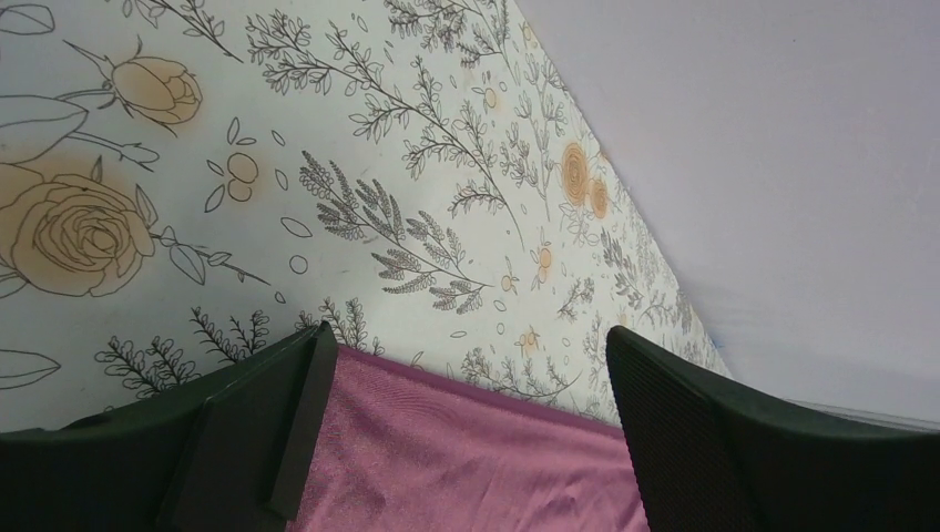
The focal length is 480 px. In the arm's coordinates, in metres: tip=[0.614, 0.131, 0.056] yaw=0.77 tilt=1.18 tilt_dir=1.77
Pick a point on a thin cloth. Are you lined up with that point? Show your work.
Thin cloth: pixel (445, 457)
Where the gripper would land if it went straight down: (378, 323)
Offset right in the image ~ 0.040 m
Offset up in the image ~ -0.059 m
Image right, in the arm's axes = (cos(yaw), sin(yaw)) = (cos(0.77), sin(0.77)) = (0.718, 0.696)
Image up, in the arm's axes = (-sin(yaw), cos(yaw)) = (-0.696, 0.718)
Move = offset right * image right + offset up * image up = 0.040 * (0.718, 0.696) + (-0.059) * (-0.696, 0.718) = (0.070, -0.015) m
New position = tip + move = (0.614, 0.131) + (0.070, -0.015) = (0.684, 0.116) m
Distance to move = sqrt(0.070**2 + (-0.015)**2) = 0.072 m
Lined up (within 0.02 m)? 0.072 >= 0.02, so no
